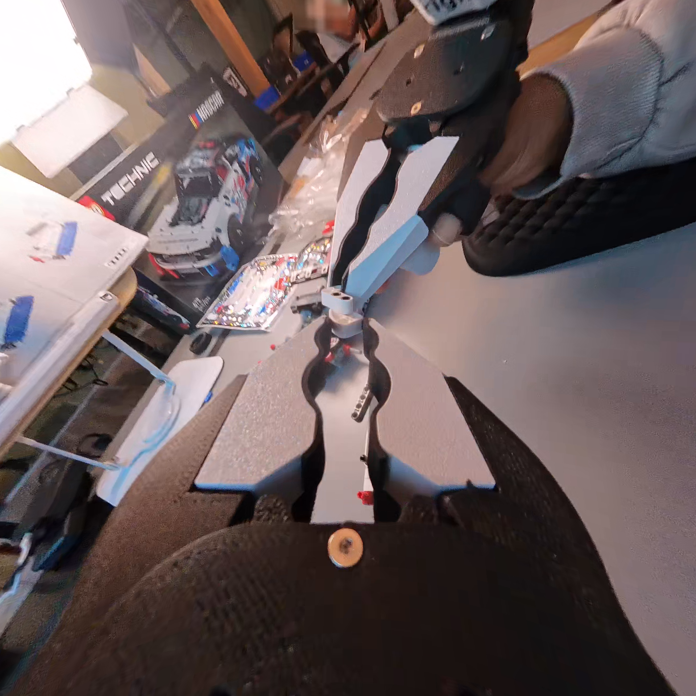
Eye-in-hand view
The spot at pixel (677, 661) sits 0.116 meters from the camera.
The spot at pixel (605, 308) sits 0.204 meters from the camera.
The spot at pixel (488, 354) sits 0.231 meters from the camera.
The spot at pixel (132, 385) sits 2.625 meters from the camera.
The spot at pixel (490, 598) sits 0.045 meters from the camera.
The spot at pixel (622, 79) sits 0.165 meters from the camera.
